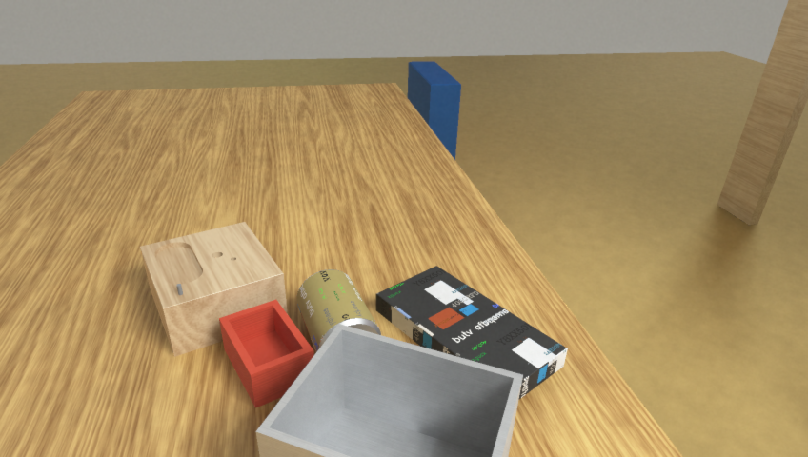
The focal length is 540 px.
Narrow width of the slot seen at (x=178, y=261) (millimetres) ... 45
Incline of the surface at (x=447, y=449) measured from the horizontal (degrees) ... 0
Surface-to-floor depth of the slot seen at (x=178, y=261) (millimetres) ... 7
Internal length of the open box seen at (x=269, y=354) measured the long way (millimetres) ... 89
